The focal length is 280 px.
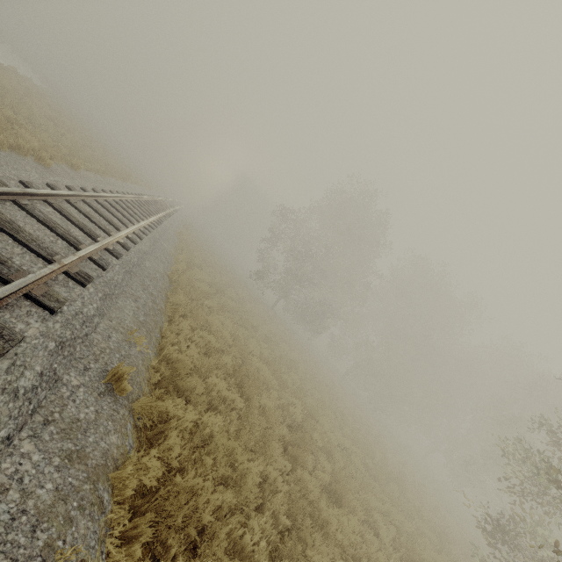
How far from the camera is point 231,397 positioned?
6.56 m

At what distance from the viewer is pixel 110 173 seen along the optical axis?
18.7 metres

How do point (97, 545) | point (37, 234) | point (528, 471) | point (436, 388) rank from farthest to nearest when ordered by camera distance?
point (436, 388) → point (528, 471) → point (37, 234) → point (97, 545)

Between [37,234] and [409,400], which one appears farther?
[409,400]

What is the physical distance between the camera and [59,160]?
10945 millimetres

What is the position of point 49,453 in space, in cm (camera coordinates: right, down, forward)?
(-212, 158, 258)

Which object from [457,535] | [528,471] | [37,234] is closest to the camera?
[37,234]

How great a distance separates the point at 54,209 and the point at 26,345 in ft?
15.7

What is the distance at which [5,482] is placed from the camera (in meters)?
2.18

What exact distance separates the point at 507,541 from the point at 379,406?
23086mm

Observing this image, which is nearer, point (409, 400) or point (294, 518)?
point (294, 518)

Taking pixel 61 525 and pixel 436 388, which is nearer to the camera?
pixel 61 525

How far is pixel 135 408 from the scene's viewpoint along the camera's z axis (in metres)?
3.99

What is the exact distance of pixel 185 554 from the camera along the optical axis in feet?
11.2

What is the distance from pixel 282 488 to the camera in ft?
17.7

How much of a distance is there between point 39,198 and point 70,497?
6.28m

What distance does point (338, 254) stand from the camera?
107 ft

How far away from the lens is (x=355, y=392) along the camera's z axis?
33.3 metres

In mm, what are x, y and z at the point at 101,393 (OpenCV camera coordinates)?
(-2303, 1447, 3604)

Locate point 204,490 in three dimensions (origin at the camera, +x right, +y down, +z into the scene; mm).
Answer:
(-975, 2657, 3564)

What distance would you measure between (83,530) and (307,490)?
5359 millimetres

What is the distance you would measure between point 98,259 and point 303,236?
28.4 meters
